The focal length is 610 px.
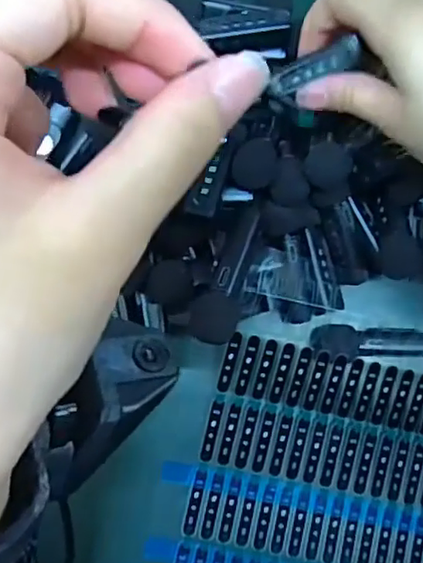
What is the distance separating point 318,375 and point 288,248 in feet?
0.216

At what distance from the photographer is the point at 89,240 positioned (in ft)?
0.364

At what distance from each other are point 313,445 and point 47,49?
0.250 metres

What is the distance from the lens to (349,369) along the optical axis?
304 mm

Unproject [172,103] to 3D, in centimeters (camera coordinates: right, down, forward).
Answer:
(-0.8, -3.5, 11.8)

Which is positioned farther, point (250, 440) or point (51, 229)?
point (250, 440)

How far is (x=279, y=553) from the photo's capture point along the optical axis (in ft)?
1.020

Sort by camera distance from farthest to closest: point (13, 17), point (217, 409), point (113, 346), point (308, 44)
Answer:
point (217, 409) → point (308, 44) → point (113, 346) → point (13, 17)

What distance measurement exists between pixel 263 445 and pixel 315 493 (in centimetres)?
3.7

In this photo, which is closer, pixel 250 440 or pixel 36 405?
pixel 36 405

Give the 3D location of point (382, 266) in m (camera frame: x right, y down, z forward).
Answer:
(0.087, -0.008, 0.307)

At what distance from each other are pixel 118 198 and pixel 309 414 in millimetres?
226

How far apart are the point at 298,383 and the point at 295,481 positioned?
0.051 metres

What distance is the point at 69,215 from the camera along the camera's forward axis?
107mm

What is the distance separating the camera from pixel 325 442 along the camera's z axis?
0.313 meters

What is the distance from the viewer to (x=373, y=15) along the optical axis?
0.723ft

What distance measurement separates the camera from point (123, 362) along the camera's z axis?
17.6 centimetres

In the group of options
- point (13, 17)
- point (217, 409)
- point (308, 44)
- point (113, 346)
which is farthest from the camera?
point (217, 409)

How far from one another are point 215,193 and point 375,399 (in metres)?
0.134

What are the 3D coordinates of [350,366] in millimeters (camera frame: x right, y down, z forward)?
(70, 42, 304)

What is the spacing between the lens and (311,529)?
313mm

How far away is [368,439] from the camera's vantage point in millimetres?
313

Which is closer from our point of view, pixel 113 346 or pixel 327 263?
pixel 113 346
